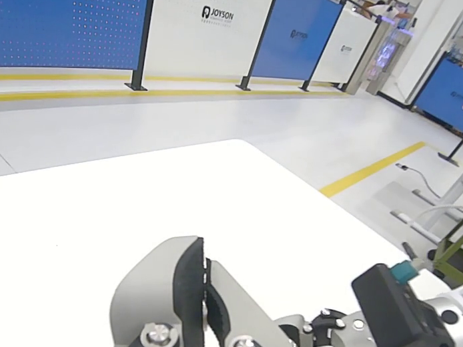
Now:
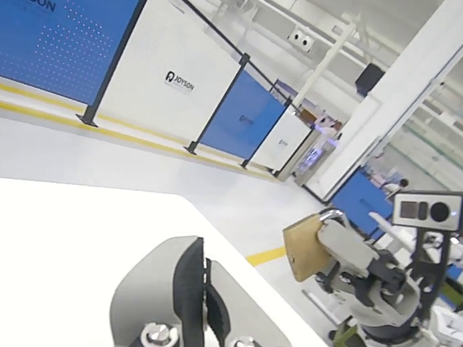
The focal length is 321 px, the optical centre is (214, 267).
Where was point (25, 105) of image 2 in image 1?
[77, 88]
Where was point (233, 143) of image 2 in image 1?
[288, 66]
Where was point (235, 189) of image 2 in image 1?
[299, 117]
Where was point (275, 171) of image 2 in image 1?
[342, 85]
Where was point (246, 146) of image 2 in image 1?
[304, 64]
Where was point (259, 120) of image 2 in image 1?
[314, 30]
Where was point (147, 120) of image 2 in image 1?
[192, 68]
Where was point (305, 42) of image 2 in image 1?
out of view
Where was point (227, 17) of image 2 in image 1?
out of view
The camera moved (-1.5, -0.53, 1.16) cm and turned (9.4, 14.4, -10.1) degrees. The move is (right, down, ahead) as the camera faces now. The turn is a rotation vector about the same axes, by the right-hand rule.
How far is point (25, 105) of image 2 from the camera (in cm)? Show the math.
Match in image 1: (77, 88)
Lens distortion: too large to triangulate
Depth by eye ≈ 201.4 cm
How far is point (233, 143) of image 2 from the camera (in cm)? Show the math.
Match in image 1: (288, 66)
Lens distortion: small
Without the rotation = (288, 66) rotated by (-9.4, -14.4, 10.1) degrees = (230, 146)
Shift in x = 230 - 233 = -3 px, too small to triangulate
Depth by eye ≈ 424.9 cm
